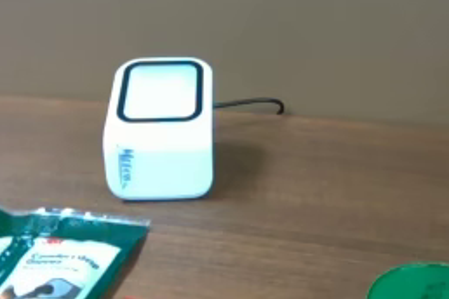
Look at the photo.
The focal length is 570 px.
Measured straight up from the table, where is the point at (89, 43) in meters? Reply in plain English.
It's 0.068 m up.
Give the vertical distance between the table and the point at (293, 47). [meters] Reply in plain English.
It's 0.077 m up.
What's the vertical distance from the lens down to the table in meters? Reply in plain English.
It's 0.256 m up.
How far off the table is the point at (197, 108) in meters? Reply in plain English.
It's 0.067 m up.
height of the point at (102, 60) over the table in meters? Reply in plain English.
It's 0.048 m up.
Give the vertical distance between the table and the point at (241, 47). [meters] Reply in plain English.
It's 0.073 m up.
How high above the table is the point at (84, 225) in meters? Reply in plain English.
It's 0.000 m up.
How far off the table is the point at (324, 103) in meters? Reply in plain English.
It's 0.015 m up.
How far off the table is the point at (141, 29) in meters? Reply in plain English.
It's 0.086 m up.
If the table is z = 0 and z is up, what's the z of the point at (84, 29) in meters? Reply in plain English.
Its height is 0.083 m.
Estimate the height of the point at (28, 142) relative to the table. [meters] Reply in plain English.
Its height is 0.000 m.
